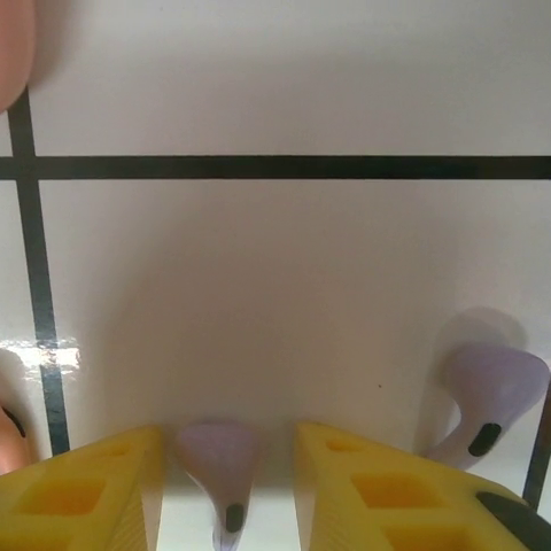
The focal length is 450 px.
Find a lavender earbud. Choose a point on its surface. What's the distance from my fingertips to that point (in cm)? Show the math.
Where the fingertips would meet: at (227, 447), depth ≈ 9.3 cm
Lavender earbud: at (495, 381), depth ≈ 8.0 cm
Forward = object depth - fingertip depth = 8.0 - 9.3 = -1.3 cm
Right of the fingertips ≈ 4.7 cm
Down from the fingertips ≈ -1.6 cm
Total distance = √(forward² + right² + down²) = √((-1.3)² + 4.7² + (-1.6)²) = 5.1 cm
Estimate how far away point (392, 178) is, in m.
0.077
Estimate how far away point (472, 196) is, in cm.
7.8
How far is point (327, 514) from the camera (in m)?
0.066
